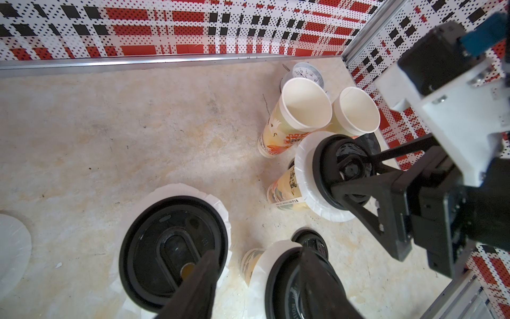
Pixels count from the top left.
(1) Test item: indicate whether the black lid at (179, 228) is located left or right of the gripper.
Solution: left
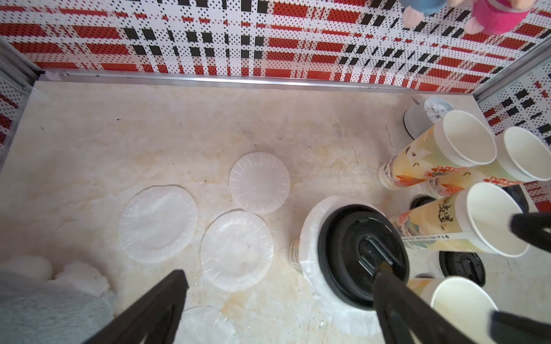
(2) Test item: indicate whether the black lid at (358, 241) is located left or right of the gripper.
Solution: right
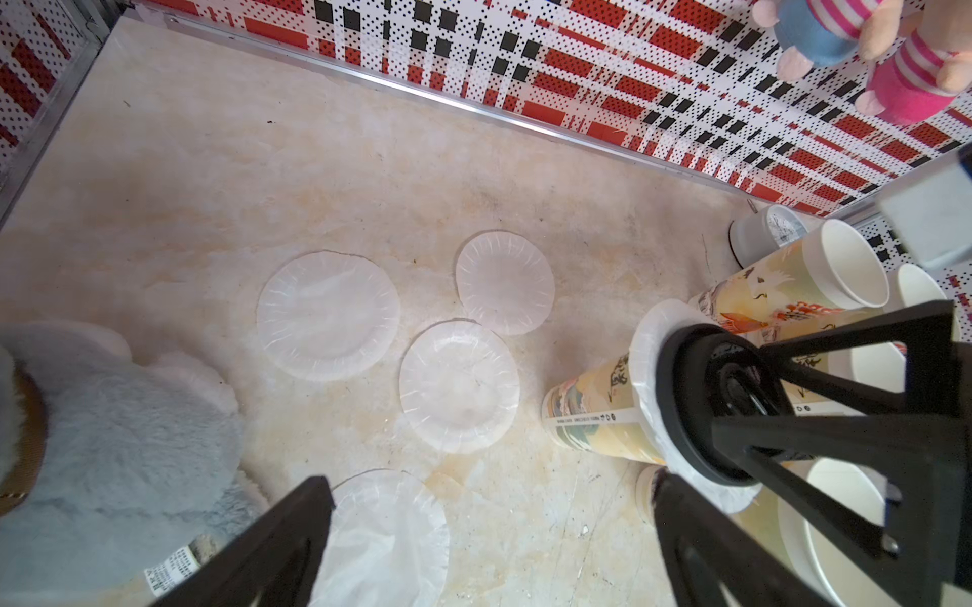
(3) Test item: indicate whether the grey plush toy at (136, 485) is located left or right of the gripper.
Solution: left
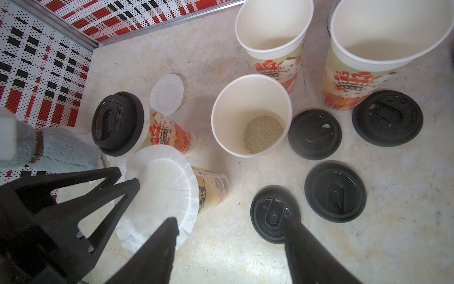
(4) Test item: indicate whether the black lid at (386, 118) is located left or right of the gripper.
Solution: right
